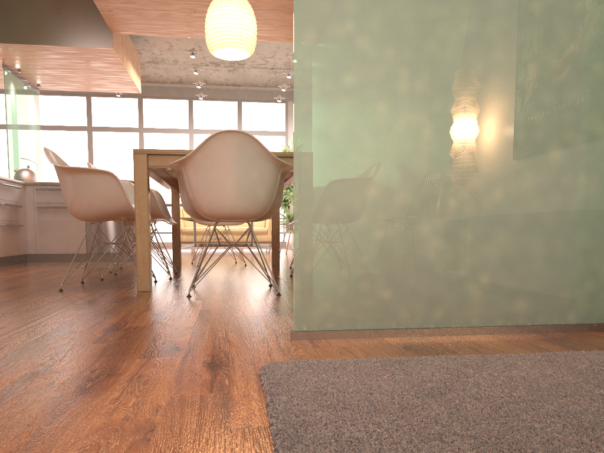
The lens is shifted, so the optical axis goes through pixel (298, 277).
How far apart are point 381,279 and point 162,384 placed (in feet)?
2.66

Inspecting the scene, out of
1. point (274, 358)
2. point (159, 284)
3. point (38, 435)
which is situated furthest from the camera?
point (159, 284)

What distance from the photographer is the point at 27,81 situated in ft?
25.8

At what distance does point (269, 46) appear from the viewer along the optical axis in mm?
8628

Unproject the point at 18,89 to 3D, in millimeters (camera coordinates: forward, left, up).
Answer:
(7559, 4059, 2717)

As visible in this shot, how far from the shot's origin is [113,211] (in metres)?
3.10

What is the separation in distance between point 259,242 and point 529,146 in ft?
25.9

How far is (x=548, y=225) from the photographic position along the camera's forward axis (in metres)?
1.76

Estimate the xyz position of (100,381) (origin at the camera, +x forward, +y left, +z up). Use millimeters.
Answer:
(1206, 458, -243)

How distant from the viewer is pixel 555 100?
1725 mm

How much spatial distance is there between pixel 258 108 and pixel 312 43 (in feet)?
32.6

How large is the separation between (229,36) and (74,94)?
312 inches

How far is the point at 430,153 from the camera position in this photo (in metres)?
1.68

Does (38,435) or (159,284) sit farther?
(159,284)

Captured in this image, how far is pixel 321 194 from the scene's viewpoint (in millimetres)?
1648

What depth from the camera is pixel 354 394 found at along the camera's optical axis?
1.05 meters

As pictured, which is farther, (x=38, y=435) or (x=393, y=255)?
(x=393, y=255)

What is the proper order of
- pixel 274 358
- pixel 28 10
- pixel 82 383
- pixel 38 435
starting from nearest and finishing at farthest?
pixel 38 435, pixel 82 383, pixel 274 358, pixel 28 10

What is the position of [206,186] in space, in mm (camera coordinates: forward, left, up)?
(2751, 483, 481)

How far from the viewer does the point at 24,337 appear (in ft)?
5.61

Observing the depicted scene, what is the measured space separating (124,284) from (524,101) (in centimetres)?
265

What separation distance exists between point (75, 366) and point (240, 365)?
1.40 feet

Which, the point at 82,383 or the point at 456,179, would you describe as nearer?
the point at 82,383
